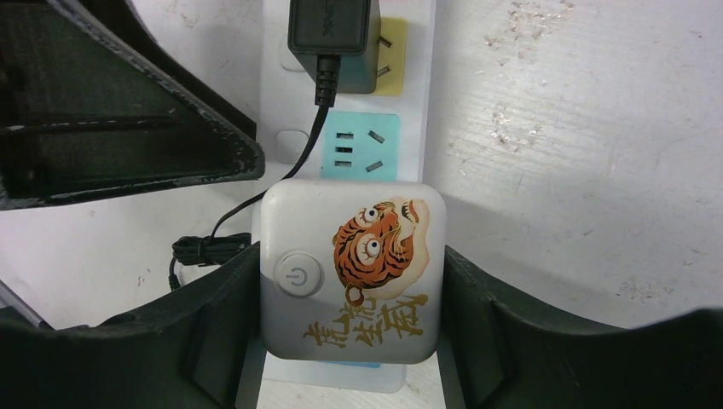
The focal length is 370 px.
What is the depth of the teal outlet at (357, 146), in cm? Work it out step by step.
Physical size: about 3.4 cm
Edges: (324, 144), (398, 149)
Size in pixels = sqrt((398 - 324)^2 + (149 - 144)^2) = 74 px
Distance from the camera = focal length * physical size / size in pixels = 370 * 3.4 / 74 = 17.0 cm
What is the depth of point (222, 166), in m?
0.14
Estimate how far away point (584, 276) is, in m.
0.17
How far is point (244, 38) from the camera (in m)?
0.24
